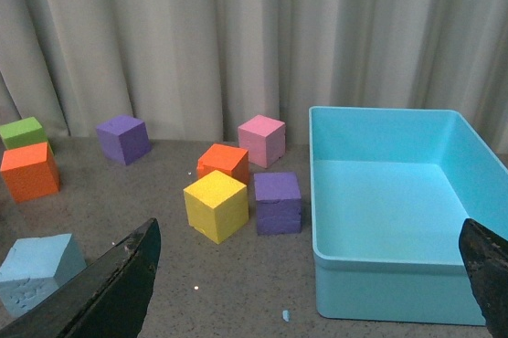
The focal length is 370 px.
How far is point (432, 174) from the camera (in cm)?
59.9
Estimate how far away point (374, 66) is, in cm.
67.8
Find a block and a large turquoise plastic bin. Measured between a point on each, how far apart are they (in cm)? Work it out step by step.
Block: at (216, 199), depth ~ 45.0 cm
Large turquoise plastic bin: at (401, 174), depth ~ 60.1 cm
Gap in the image plane ~ 28.3 cm
Depth gap = 60.1 - 45.0 = 15.1 cm
Straight-line distance = sqrt(gap in the image plane**2 + depth gap**2) = sqrt(28.3**2 + 15.1**2) = 32.1 cm
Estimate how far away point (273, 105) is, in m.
0.674
